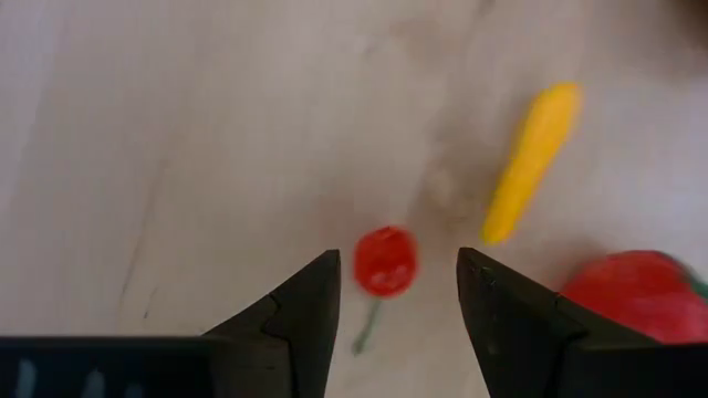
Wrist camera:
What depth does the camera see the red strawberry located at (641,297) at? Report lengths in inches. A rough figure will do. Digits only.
4
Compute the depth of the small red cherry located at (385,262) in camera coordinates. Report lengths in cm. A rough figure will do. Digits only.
11
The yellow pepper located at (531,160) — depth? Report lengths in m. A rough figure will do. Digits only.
0.13
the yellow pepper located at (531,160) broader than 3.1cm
No
